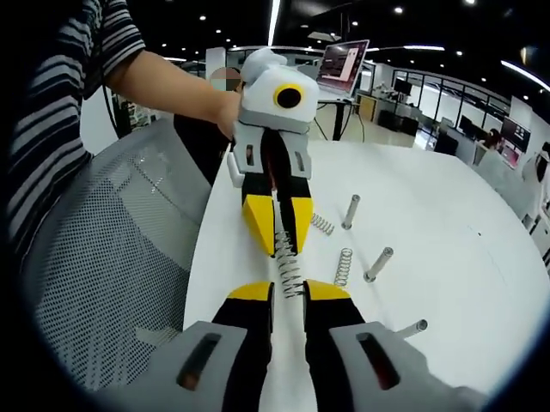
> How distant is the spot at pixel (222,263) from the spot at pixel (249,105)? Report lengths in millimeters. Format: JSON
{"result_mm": 187}
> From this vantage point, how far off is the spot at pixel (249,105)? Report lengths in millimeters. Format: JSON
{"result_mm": 145}
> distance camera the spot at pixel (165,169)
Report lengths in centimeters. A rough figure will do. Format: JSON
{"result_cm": 25}
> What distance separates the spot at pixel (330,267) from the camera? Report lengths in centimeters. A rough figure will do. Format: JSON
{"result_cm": 22}
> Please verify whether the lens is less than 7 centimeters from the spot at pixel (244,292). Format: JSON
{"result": false}
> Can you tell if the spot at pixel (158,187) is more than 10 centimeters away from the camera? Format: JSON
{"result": true}
